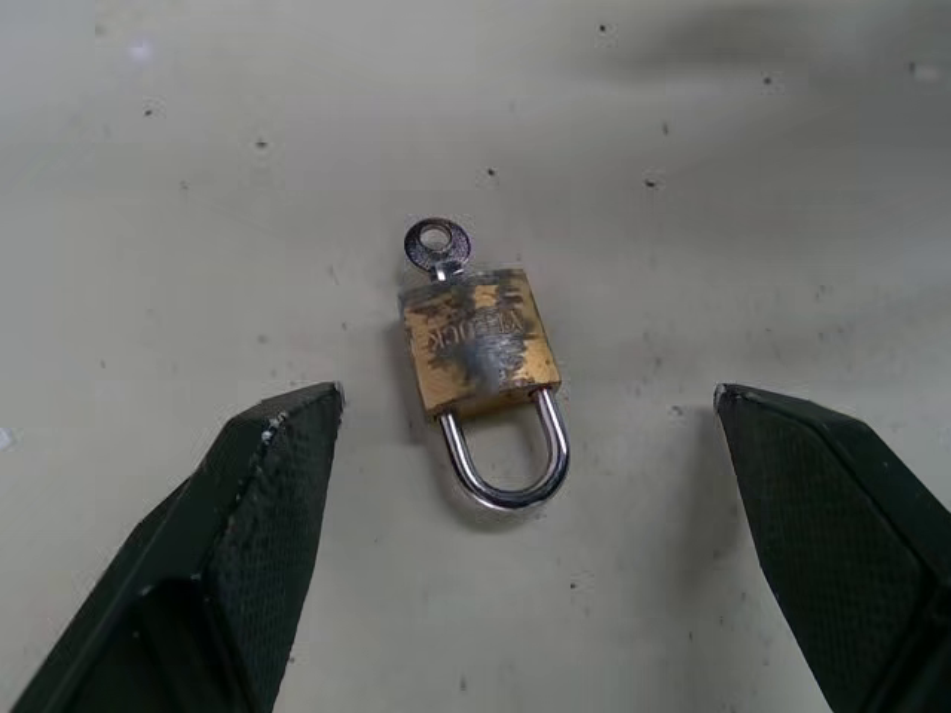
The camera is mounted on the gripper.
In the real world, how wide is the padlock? Roughly 24 millimeters.
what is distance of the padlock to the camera Roughly 99 millimeters.
